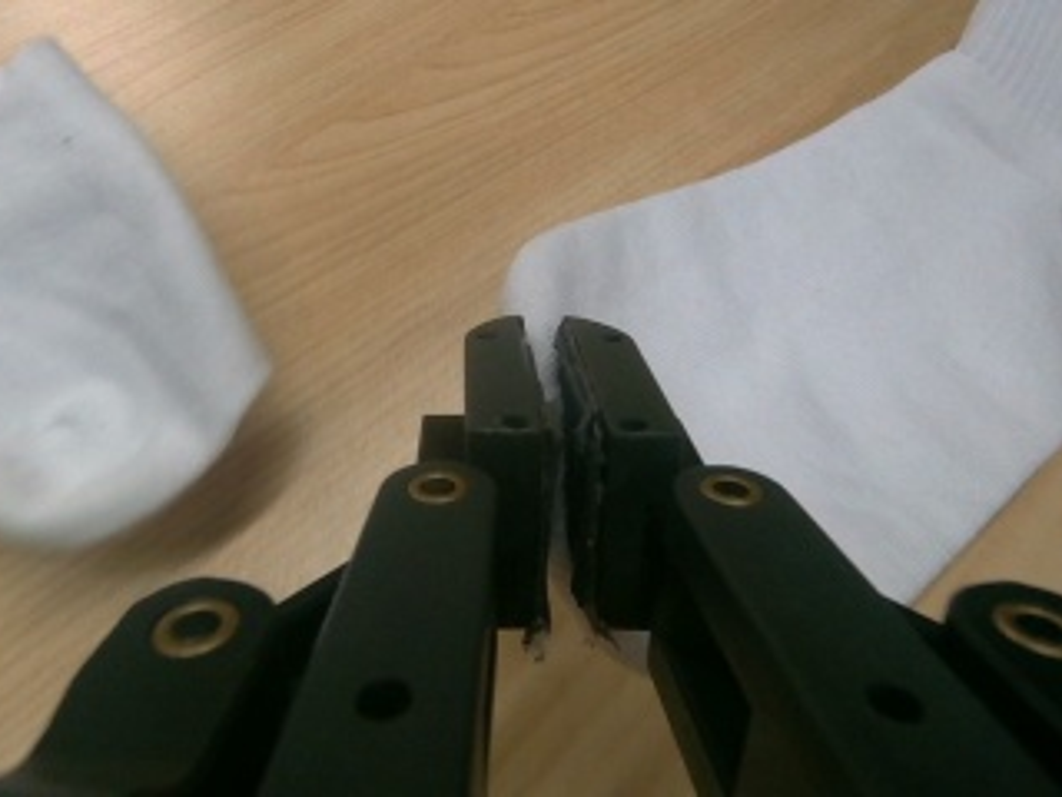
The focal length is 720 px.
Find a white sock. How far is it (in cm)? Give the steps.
Pixel: (887, 300)
Edges: (835, 122), (1024, 481)
Size in the image = √((1024 − 835)² + (481 − 122)²) = 406 px
Actual size ≈ 9.6 cm
Distance from the camera = focal length × actual size ÷ size in the image = 720 × 9.6 ÷ 406 = 17.0 cm
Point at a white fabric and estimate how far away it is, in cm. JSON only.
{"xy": [8, 283], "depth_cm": 14.6}
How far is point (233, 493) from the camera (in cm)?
14.4
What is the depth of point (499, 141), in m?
0.187
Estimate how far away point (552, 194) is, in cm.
18.0
